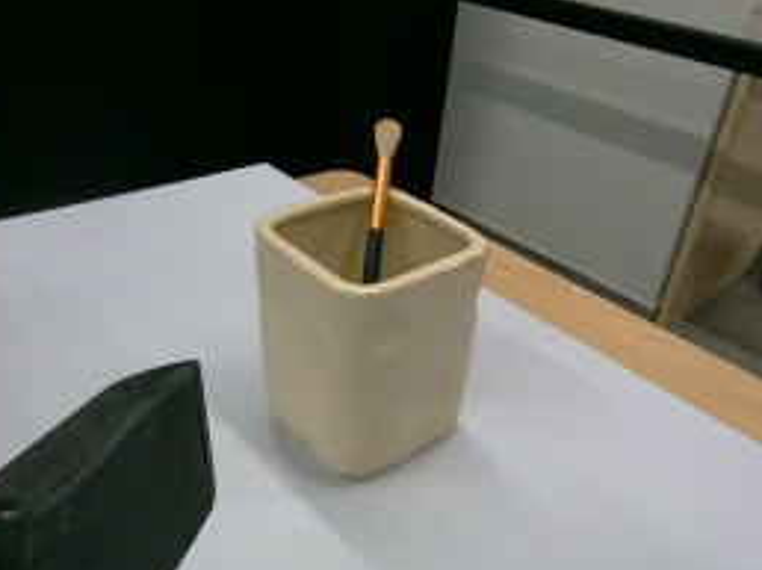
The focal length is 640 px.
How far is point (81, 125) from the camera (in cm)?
103.2
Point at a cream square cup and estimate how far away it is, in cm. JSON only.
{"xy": [364, 341], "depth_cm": 24.8}
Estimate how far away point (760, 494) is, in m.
0.321
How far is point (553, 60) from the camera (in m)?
1.491
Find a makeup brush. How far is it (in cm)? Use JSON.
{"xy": [388, 134], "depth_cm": 30.2}
